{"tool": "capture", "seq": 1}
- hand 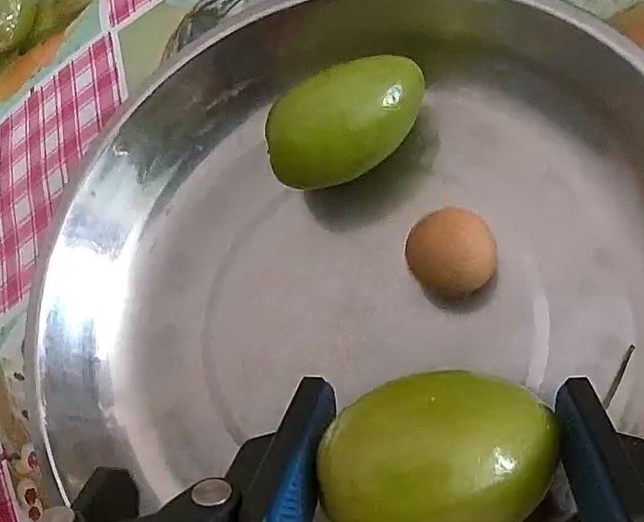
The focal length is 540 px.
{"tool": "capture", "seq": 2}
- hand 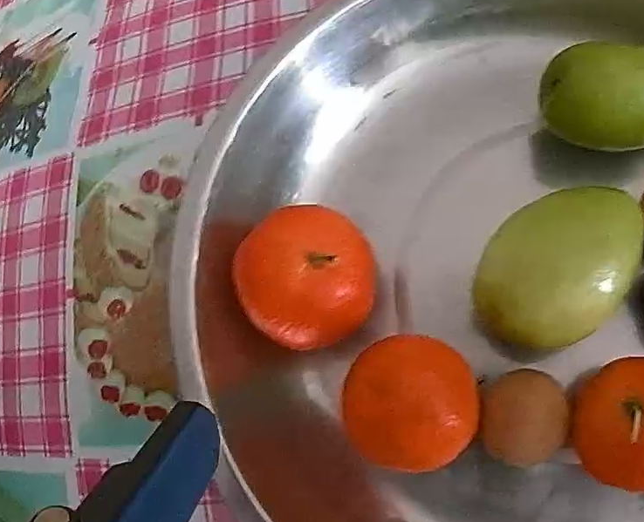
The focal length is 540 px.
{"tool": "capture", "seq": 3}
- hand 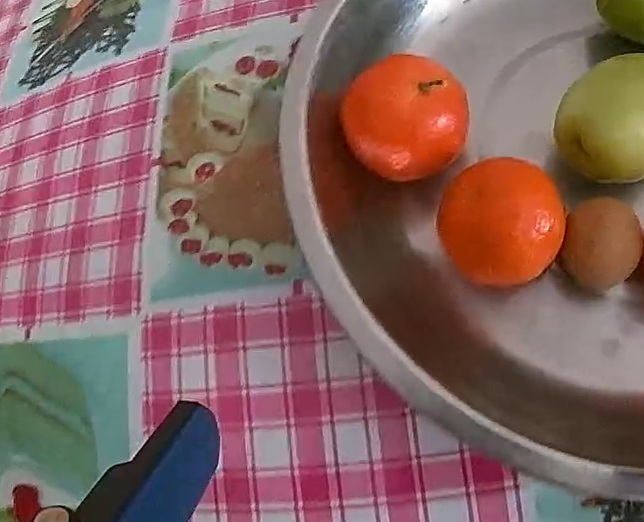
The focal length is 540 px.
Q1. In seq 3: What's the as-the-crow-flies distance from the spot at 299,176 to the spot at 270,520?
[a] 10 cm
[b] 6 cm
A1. a

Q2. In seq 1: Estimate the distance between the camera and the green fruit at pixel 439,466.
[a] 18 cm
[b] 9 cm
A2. b

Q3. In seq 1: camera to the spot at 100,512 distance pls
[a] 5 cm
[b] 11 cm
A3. b

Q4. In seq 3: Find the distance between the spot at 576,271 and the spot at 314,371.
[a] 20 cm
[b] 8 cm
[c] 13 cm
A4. b

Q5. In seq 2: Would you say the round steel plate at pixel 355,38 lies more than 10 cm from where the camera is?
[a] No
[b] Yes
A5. b

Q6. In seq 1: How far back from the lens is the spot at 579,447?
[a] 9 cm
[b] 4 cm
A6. a

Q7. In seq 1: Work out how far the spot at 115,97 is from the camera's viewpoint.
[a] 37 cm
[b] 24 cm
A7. b

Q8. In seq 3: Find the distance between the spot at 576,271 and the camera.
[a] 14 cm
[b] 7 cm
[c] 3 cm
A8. a

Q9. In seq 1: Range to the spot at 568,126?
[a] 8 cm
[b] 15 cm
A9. b

